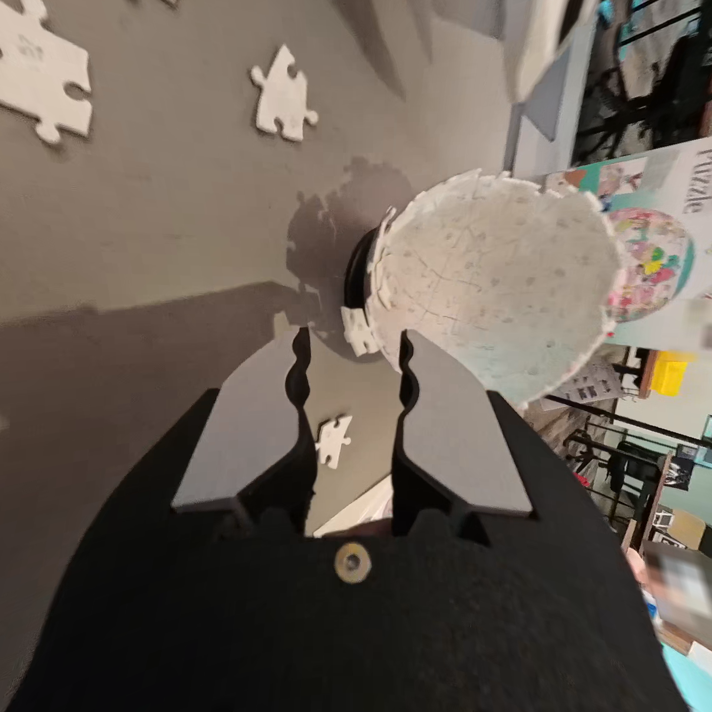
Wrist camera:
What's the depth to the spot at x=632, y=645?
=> Approximately 0.044 m.
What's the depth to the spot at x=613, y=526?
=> Approximately 3.948 m.
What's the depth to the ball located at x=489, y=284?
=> Approximately 0.220 m.
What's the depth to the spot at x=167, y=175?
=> Approximately 0.125 m.
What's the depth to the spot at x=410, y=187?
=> Approximately 0.219 m.
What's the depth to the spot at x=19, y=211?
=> Approximately 0.101 m.
